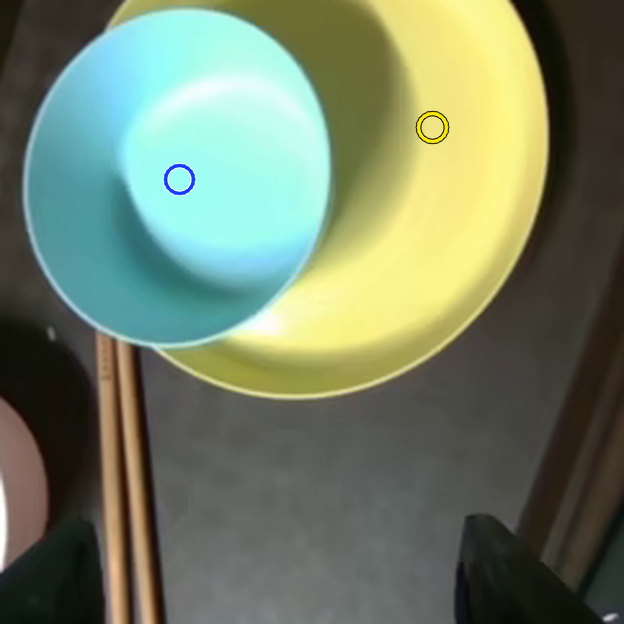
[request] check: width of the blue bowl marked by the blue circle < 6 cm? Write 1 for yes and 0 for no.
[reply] 0
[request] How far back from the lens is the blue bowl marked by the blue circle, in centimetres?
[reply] 34.1 cm.
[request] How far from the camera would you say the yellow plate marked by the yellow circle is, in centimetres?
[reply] 30.9 cm.
